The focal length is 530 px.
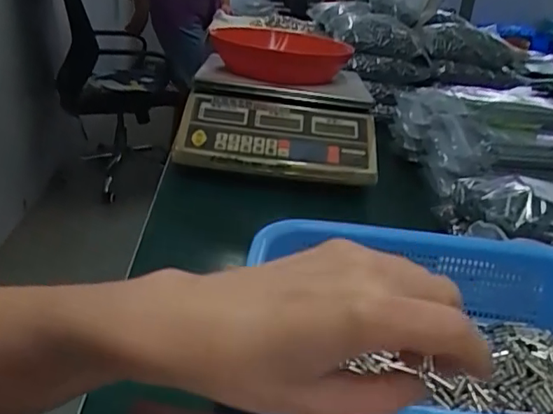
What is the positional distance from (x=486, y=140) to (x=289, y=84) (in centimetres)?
26.8

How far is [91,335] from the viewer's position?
205 mm

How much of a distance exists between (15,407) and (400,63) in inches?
34.97

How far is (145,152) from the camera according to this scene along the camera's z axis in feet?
8.243

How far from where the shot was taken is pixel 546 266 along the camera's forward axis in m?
0.444

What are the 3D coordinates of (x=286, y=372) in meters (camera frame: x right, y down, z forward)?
(0.004, 0.057, 0.185)

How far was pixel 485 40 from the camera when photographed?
3.172ft

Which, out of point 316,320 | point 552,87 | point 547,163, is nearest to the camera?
point 316,320

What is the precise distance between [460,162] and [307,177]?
186 mm

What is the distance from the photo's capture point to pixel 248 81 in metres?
0.738

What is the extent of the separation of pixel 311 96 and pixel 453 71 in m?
0.390

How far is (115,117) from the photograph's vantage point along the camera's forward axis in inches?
82.35

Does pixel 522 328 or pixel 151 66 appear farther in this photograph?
pixel 151 66

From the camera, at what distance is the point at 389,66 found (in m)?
0.978

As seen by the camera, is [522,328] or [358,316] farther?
[522,328]

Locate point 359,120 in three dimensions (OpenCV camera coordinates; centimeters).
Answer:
(11.1, -11.6, 71.4)

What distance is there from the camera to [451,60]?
96.3 centimetres

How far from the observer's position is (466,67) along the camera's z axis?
98.7 centimetres

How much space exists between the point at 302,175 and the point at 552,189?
0.918 feet

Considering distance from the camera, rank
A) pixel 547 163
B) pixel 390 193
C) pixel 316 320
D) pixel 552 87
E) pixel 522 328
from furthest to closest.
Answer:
pixel 552 87, pixel 390 193, pixel 547 163, pixel 522 328, pixel 316 320

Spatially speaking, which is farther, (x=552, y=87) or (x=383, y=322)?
(x=552, y=87)

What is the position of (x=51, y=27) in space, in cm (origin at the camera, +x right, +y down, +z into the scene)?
(-76.1, -60.7, 180.7)

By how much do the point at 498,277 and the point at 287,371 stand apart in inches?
12.86
